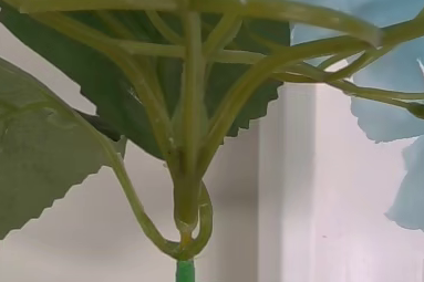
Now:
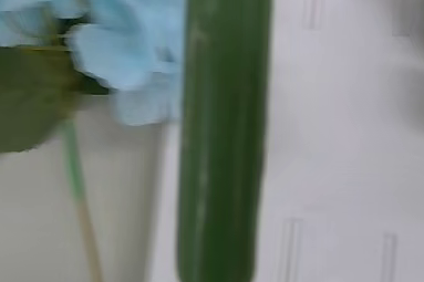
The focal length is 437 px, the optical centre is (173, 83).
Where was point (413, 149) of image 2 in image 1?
out of view
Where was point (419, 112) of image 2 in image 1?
out of view
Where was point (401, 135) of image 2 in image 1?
out of view
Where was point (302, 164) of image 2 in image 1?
out of view
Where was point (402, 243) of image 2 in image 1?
out of view
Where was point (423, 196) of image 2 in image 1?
out of view
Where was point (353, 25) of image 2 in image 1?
out of view
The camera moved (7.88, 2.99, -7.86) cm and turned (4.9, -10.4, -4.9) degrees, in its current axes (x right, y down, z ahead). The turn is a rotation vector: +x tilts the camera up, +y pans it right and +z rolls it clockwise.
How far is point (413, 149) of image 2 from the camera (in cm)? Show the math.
Match in image 1: out of view, so can't triangulate
Depth by eye ≈ 22.2 cm
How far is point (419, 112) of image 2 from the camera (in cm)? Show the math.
Match in image 1: out of view, so can't triangulate
Depth by eye ≈ 22.2 cm
